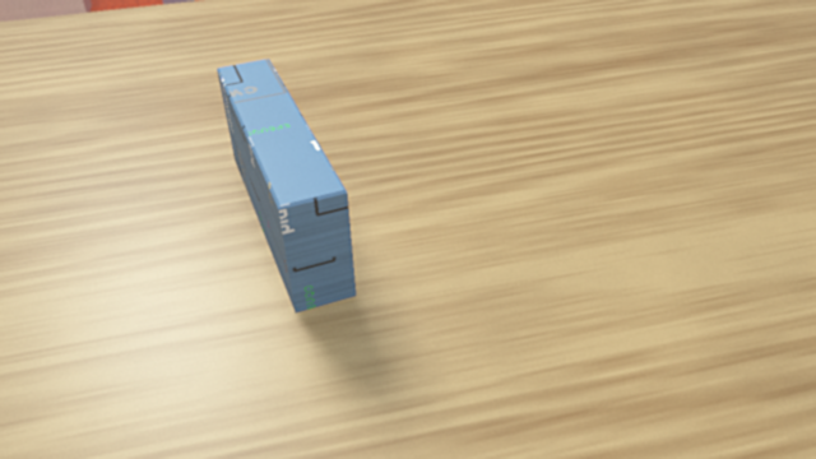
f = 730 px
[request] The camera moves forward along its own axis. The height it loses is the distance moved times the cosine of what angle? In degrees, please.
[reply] 52
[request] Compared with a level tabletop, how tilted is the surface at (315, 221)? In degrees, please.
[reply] 90
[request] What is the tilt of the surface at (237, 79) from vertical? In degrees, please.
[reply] 90
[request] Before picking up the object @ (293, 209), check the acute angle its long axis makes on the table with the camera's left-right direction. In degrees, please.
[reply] 68
